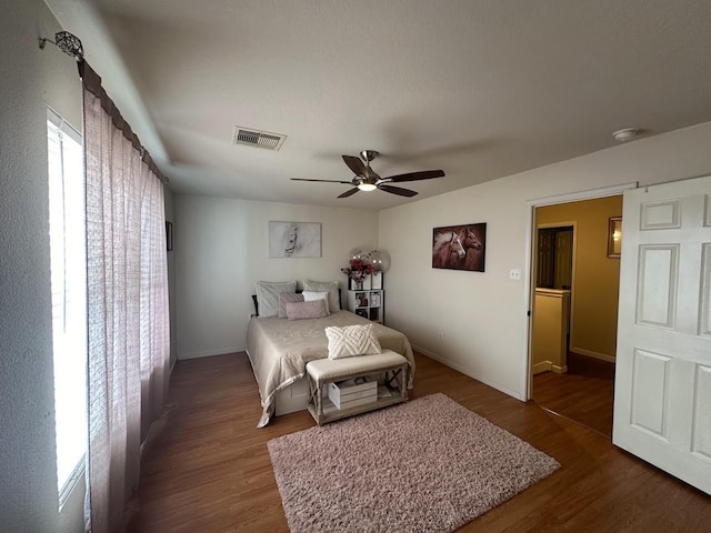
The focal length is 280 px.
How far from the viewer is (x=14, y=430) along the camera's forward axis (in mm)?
848

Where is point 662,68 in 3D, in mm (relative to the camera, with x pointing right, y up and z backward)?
(1419, 916, -1294)

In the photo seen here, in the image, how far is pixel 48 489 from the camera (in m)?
1.00

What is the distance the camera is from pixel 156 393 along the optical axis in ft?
8.06

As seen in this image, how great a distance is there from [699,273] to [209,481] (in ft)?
11.5

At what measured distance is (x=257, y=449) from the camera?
7.27ft

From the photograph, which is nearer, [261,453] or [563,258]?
[261,453]

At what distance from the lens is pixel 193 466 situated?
6.63 feet

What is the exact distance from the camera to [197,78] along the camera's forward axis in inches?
55.1

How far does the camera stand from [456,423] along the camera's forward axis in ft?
8.16

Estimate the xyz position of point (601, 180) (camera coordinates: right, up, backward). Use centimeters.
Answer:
(205, 72, -234)

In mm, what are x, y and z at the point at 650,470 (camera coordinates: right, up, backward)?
(2108, -1457, -2002)

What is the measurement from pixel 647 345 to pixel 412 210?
315 cm

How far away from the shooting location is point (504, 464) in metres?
2.00

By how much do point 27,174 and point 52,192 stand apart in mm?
370

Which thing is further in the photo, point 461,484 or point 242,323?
point 242,323

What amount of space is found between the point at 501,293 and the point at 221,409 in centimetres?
319

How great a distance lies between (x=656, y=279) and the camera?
2.02 metres

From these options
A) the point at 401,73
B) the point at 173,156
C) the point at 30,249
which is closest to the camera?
the point at 30,249

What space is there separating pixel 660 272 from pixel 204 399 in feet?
13.5

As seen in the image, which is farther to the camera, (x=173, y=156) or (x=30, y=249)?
(x=173, y=156)

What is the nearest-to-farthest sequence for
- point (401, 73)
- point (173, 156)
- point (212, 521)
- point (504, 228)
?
point (401, 73) < point (212, 521) < point (173, 156) < point (504, 228)

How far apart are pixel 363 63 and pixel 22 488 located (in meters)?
1.99
